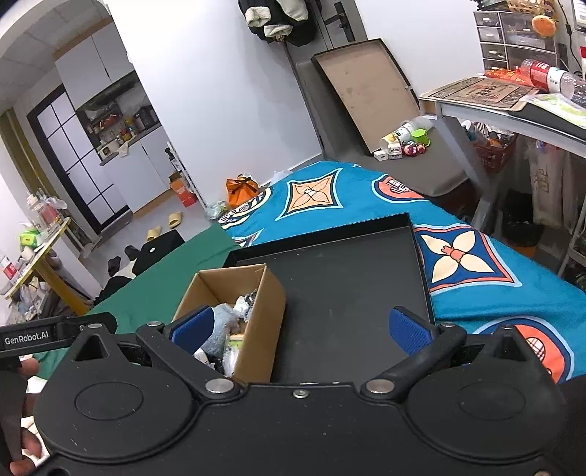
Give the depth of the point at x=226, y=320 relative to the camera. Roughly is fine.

41 cm

